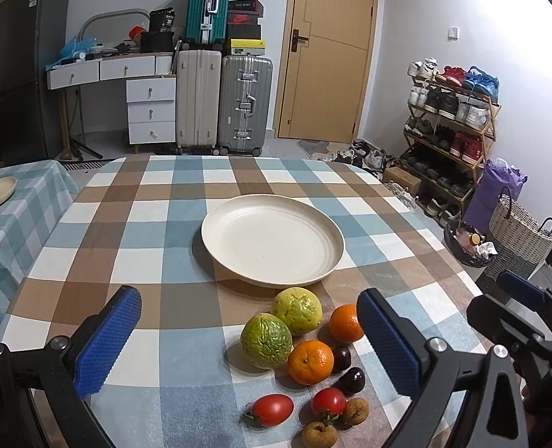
(1) Which is farther away in this picture, the shoe rack at <448, 134> or the empty cream plate at <272, 239>?
Solution: The shoe rack
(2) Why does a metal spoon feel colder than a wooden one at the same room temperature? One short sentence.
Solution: Metal conducts heat away from your hand faster than wood does.
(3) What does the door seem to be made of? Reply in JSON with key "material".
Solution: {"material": "wood"}
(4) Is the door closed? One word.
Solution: Yes
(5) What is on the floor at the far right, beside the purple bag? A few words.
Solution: A woven basket with handles
(6) From this vantage point, how far off is pixel <463, 214>?
Solution: Roughly 1.47 m
